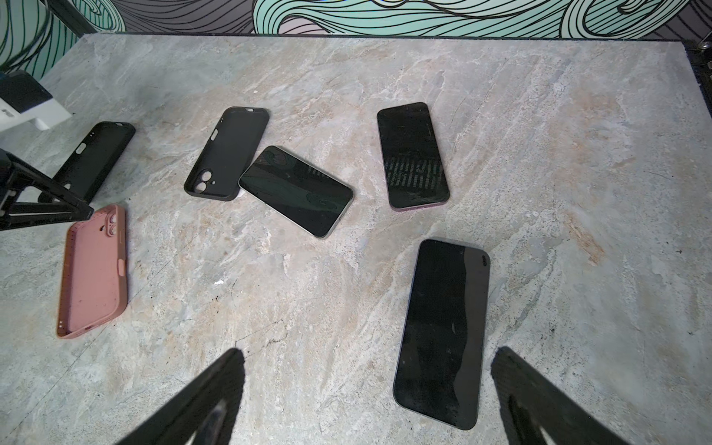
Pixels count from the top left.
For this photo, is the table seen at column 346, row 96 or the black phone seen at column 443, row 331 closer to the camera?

black phone

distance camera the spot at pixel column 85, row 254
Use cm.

32.6

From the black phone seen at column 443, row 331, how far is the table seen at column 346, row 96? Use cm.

32.9

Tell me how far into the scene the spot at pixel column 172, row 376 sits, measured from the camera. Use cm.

25.3

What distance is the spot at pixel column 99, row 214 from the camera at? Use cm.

34.8

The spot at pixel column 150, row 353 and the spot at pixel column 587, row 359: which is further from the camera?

spot at pixel column 150, row 353

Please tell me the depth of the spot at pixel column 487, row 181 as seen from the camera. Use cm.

29.8

